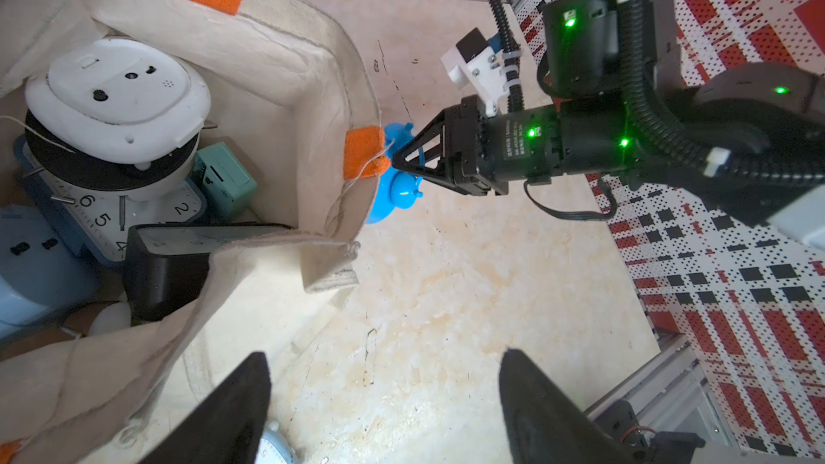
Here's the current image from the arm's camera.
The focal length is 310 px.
I want to know how far the cream canvas bag at (272, 47) is from the camera.
(A) 12 cm
(B) 24 cm
B
How far am I from the white round clock at (118, 94), measured at the fingertips?
(A) 27 cm
(B) 88 cm
(C) 49 cm
A
Where does the cream canvas bag at (272, 47) sit, left or right, with respect to the gripper?
(A) right
(B) left
B
Report the cream canvas bag at (272, 47)'s offset above or below the gripper's aim line in the end effector's frame.
(A) down: 7 cm
(B) up: 7 cm
B
